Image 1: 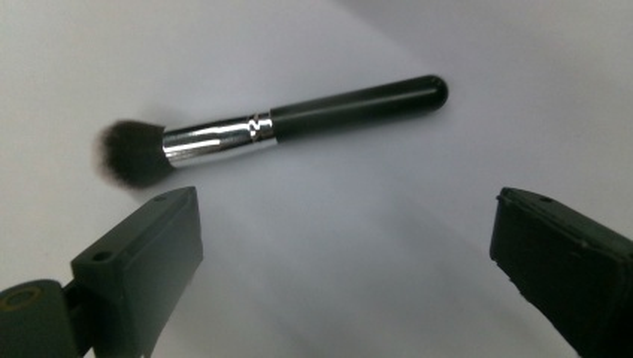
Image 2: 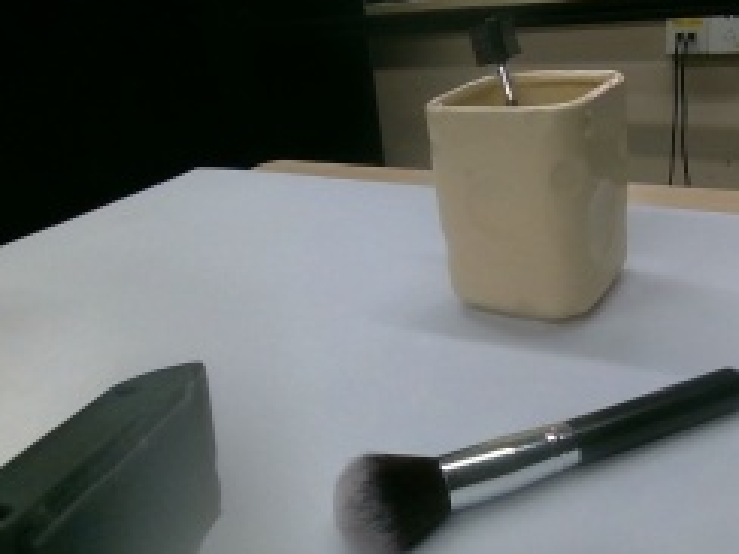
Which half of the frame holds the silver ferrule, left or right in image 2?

right

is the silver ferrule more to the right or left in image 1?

left

